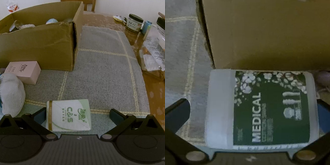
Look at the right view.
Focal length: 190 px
depth at the surface at (249, 62)	17 cm
depth at the box at (316, 28)	13 cm
depth at the surface at (324, 35)	13 cm
